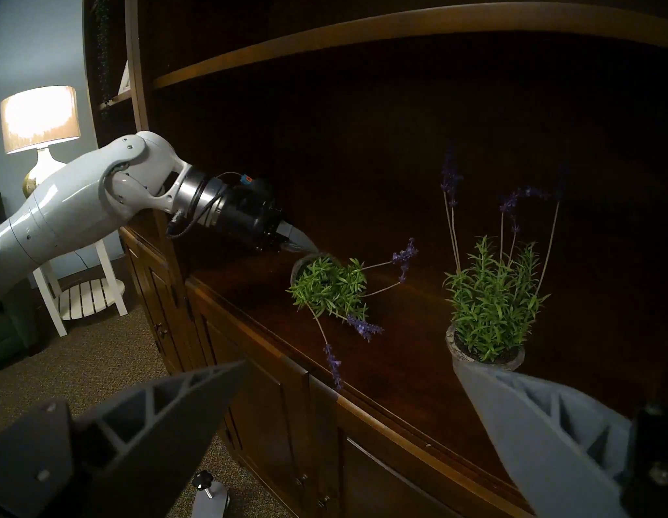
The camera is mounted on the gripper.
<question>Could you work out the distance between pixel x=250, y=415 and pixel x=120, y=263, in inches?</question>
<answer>90.1</answer>
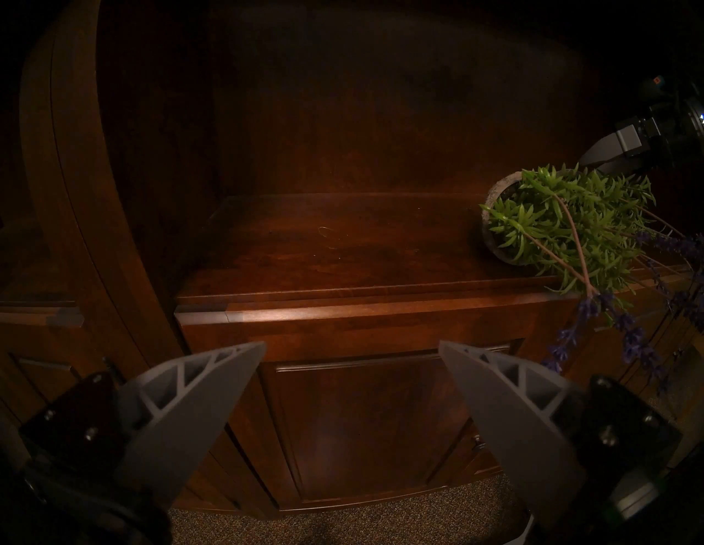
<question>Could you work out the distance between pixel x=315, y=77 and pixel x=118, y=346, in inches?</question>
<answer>16.5</answer>
